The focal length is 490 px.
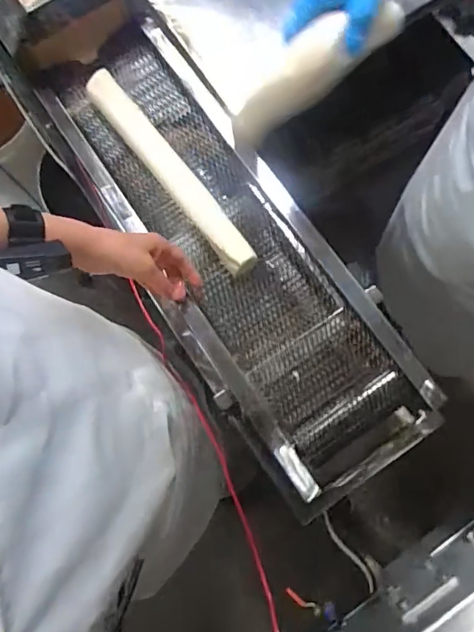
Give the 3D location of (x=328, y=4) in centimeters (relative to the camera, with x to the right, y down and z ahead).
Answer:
(8.4, -28.4, 44.3)

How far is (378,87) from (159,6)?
1.982 feet

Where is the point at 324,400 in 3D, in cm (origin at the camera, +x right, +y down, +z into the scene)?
(11.6, 11.2, 64.5)

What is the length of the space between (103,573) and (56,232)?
344 millimetres

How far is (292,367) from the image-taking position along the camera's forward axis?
26.04 inches

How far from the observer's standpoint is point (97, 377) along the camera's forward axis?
1.135 ft

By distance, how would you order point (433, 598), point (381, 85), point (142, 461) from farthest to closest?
point (381, 85) > point (433, 598) > point (142, 461)

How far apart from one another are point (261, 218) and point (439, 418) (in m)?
0.417

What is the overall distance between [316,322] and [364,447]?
0.817 feet

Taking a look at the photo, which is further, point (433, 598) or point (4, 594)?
point (433, 598)

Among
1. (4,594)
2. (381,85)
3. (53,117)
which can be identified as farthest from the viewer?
(381,85)

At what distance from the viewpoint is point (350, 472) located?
76.1cm

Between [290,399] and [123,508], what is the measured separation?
358 mm

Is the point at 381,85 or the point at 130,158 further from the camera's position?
the point at 381,85

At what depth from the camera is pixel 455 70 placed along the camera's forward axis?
3.722 ft

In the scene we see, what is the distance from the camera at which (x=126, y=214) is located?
708 mm

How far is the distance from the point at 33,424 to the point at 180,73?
0.668 meters

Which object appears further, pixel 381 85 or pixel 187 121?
pixel 381 85

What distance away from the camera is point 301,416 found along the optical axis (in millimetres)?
640

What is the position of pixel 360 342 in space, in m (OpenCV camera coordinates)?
(0.169, 0.037, 0.663)

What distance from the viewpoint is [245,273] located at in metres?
0.698

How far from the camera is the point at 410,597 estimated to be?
63.4 centimetres

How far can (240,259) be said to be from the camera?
2.139 feet
